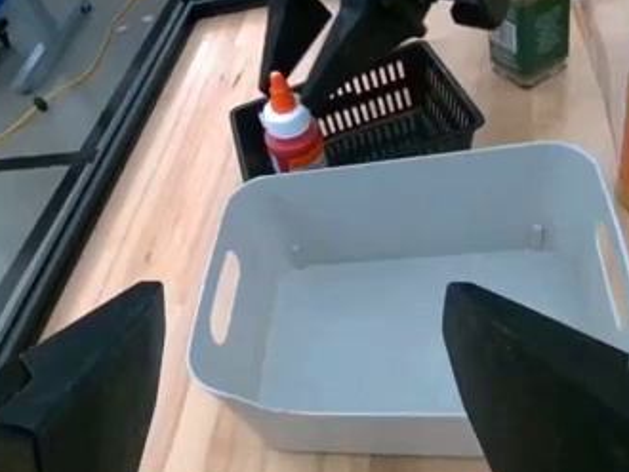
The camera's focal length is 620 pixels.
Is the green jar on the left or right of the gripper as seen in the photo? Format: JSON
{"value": "right"}
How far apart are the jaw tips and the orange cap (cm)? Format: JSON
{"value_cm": 26.6}
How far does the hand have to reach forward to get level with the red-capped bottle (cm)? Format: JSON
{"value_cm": 26.7}
